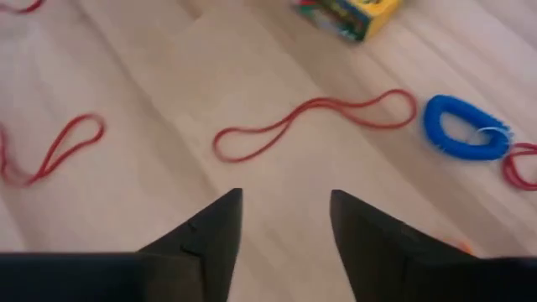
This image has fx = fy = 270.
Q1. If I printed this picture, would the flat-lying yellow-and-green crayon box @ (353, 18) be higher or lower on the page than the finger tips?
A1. In the picture, the flat-lying yellow-and-green crayon box @ (353, 18) appears higher than the finger tips.

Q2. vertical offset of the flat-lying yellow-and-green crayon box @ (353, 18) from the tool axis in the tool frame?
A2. The TCP, moving up or down in gripper coordinates to center on the flat-lying yellow-and-green crayon box @ (353, 18), needs to go 0.079 meters up.

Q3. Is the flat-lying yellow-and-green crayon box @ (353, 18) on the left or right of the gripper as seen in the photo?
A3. It's right for the flat-lying yellow-and-green crayon box @ (353, 18).

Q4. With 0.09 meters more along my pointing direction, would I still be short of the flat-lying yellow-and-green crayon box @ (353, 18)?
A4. yes

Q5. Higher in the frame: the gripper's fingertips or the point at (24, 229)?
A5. The gripper's fingertips are higher in the frame.

